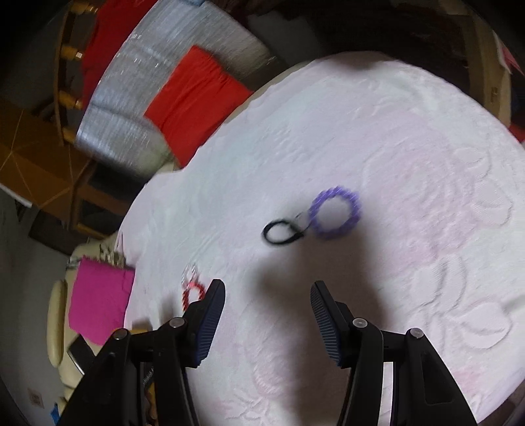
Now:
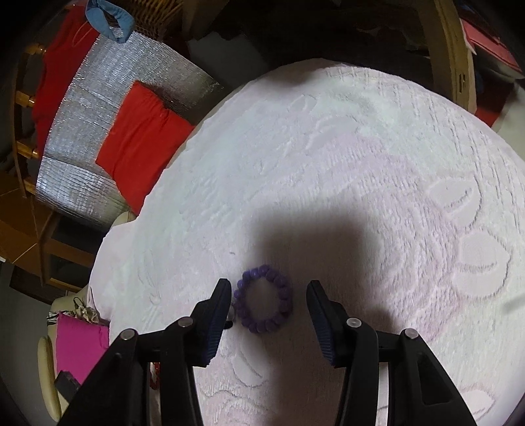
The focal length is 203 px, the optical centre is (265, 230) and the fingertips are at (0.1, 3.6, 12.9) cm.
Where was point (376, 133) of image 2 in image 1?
[423, 113]
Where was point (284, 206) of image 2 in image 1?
[357, 149]
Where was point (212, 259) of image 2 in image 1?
[286, 186]
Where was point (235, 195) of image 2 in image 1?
[311, 140]
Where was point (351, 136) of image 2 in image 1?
[406, 112]
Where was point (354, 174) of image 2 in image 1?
[408, 135]
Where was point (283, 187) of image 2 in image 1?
[355, 137]
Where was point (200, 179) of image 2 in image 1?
[271, 129]
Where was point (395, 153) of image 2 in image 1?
[435, 127]
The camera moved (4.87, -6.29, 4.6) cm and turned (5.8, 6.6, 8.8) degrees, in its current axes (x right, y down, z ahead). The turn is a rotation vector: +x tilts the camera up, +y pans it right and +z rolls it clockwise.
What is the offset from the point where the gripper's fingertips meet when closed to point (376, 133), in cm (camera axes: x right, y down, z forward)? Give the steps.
Same point in image 1: (423, 113)
Lens distortion: too large to triangulate
Estimated depth ≈ 13.5 cm
Right of the camera ≈ 9.2 cm
Down from the camera ≈ -8.1 cm
From the fingertips = (right, down, depth) - fingertips = (9.2, -8.1, 13.5) - (0.1, 3.6, 12.9) = (9.1, -11.7, 0.6) cm
Between the fingers? no
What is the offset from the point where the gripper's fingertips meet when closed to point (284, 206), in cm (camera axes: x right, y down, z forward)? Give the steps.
Same point in image 1: (357, 149)
Lens distortion: too large to triangulate
Estimated depth ≈ 17.0 cm
Right of the camera = (x - centre x) · depth / focal length = (284 - 265) · 17.0 / 203 = 1.6 cm
Down from the camera = (y - centre y) · depth / focal length = (206 - 230) · 17.0 / 203 = -2.0 cm
From the fingertips = (right, down, depth) - fingertips = (1.6, -2.0, 17.0) - (0.1, 3.6, 12.9) = (1.5, -5.6, 4.1) cm
Between the fingers? no
